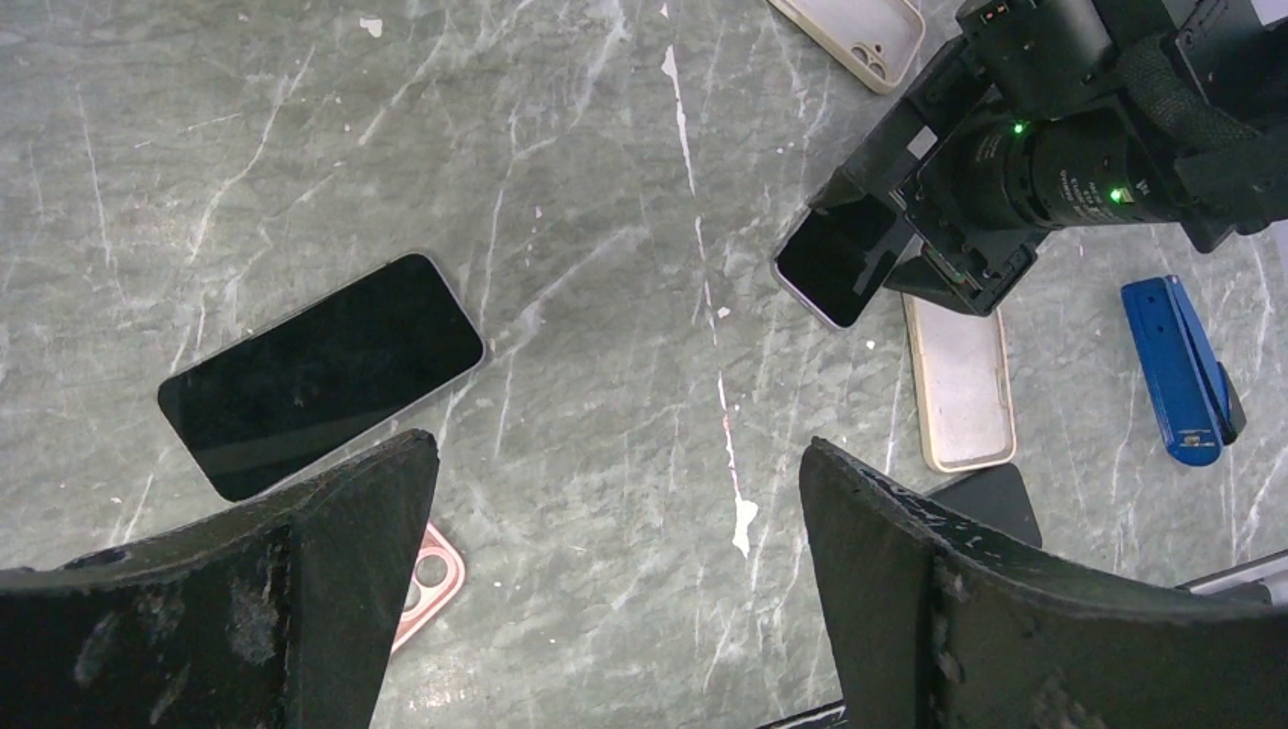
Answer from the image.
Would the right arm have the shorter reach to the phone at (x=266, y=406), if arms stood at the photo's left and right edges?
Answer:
no
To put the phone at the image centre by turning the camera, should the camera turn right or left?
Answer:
left
